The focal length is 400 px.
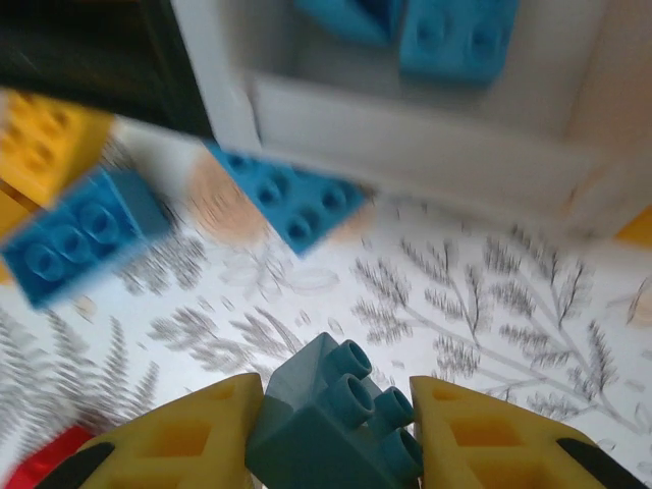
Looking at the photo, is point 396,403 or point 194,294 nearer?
point 396,403

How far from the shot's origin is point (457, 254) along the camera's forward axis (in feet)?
0.493

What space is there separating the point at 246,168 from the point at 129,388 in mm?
125

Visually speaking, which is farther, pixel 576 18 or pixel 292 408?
pixel 576 18

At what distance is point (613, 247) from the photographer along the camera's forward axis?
0.140 meters

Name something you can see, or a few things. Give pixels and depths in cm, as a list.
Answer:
- white tray (408,126): 10.9 cm
- light blue lego (324,433): 7.0 cm

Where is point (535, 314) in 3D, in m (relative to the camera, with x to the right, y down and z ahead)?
(0.077, 0.026, 0.148)

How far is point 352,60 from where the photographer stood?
0.143 meters

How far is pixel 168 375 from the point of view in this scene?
0.598ft

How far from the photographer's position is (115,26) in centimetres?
11.5

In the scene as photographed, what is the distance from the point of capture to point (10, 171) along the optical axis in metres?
0.162

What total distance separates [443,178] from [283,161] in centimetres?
4.9

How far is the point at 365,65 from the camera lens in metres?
0.143

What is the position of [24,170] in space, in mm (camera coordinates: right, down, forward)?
(-123, -30, 159)

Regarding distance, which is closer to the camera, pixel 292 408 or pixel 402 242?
pixel 292 408

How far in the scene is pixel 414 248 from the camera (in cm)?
15.3

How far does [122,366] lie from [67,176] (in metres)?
0.089

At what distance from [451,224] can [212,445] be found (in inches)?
4.52
